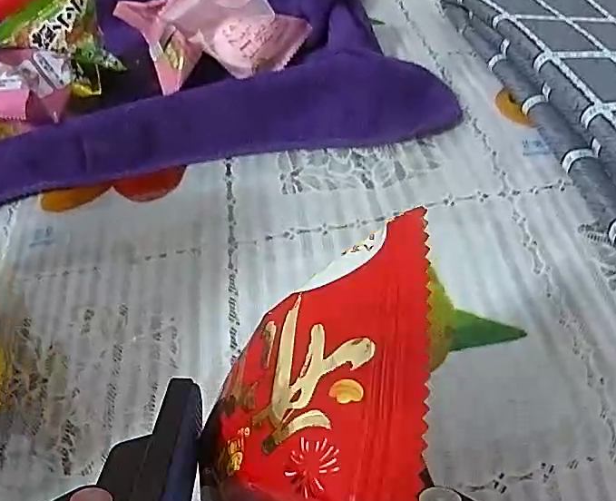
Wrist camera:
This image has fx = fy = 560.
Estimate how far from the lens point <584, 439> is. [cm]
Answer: About 15.8 cm.
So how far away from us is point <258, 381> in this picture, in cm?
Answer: About 9.7 cm.
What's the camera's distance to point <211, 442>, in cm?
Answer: About 10.2 cm.
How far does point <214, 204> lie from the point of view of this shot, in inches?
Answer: About 10.0 in.
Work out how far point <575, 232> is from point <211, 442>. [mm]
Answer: About 178 mm.
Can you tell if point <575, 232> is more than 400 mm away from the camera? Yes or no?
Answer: No.
